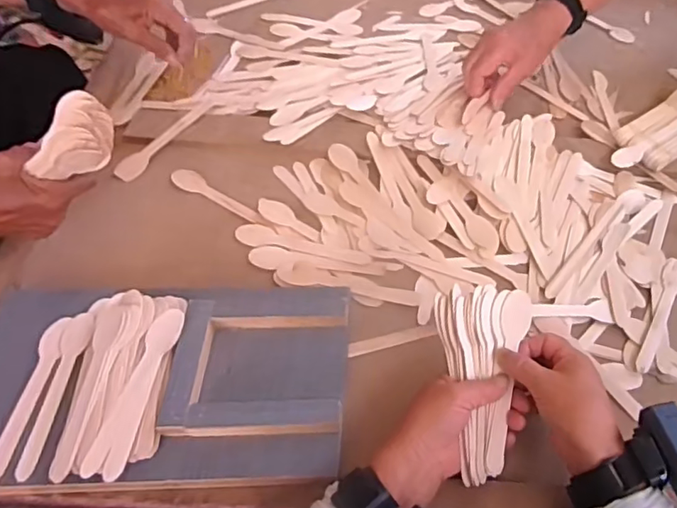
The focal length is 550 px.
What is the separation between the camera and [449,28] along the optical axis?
2.772 feet

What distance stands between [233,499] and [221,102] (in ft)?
1.671

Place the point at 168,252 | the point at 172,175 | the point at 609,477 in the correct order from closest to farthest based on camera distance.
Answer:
the point at 609,477
the point at 168,252
the point at 172,175

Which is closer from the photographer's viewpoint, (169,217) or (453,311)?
(453,311)

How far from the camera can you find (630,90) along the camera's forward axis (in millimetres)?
718

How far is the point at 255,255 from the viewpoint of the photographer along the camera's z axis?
62.8 centimetres

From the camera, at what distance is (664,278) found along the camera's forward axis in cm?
53.2

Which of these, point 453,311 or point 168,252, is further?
point 168,252

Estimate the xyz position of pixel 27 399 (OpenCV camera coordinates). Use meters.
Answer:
(-0.255, 0.127, 0.525)

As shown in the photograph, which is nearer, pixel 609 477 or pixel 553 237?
pixel 609 477

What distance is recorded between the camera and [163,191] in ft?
2.316

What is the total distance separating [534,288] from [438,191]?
0.162 m

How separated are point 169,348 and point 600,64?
0.671m

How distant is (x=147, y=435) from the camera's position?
48.1 centimetres

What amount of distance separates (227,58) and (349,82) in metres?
0.187

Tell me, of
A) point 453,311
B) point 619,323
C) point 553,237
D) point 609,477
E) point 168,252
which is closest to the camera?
point 609,477

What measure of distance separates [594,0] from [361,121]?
13.16 inches

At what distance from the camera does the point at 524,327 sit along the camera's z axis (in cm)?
45.8

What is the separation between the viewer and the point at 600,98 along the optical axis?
0.718m

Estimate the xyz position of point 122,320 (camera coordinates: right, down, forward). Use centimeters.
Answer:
(-18.7, 6.3, 54.8)

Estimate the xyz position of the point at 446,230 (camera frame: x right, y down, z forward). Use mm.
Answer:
(124, -26, 613)

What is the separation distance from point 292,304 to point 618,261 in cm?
34.2

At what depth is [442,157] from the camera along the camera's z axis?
652mm
